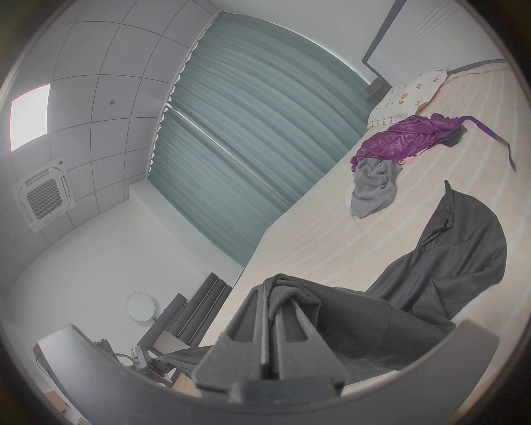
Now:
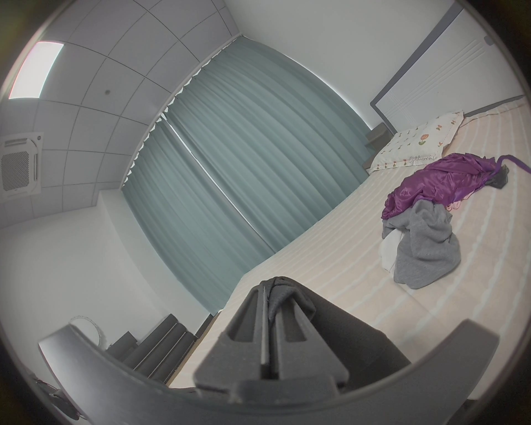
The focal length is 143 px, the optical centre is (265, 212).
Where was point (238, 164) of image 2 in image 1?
[248, 134]
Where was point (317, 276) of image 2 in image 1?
[312, 217]
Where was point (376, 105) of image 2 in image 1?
[367, 62]
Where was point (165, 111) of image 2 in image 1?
[169, 100]
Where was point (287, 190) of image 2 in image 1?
[295, 152]
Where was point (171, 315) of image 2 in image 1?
[212, 273]
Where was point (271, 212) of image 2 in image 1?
[283, 172]
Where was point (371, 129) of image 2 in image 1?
[369, 84]
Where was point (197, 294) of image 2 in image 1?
[231, 253]
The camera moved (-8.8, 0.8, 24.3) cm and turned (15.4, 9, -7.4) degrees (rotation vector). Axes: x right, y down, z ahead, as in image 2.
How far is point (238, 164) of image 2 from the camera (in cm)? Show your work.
Match in image 1: (248, 134)
Lens distortion: too large to triangulate
Estimated depth ≈ 150.8 cm
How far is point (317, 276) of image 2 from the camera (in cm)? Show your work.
Match in image 1: (312, 217)
Lens distortion: too large to triangulate
Estimated depth ≈ 52.7 cm
